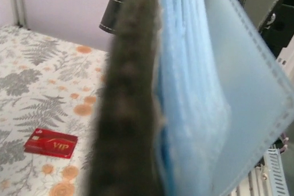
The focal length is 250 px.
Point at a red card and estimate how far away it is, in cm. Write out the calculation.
Location: (50, 142)
Opposite edges: (28, 139), (74, 147)
Size in pixels = sqrt((74 - 28)^2 + (147 - 139)^2) = 47 px
Physical size: about 8.9 cm
Depth = focal length * physical size / size in pixels = 250 * 8.9 / 47 = 47.3 cm
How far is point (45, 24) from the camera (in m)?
0.844
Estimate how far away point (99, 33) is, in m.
0.836
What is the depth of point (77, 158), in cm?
47.3
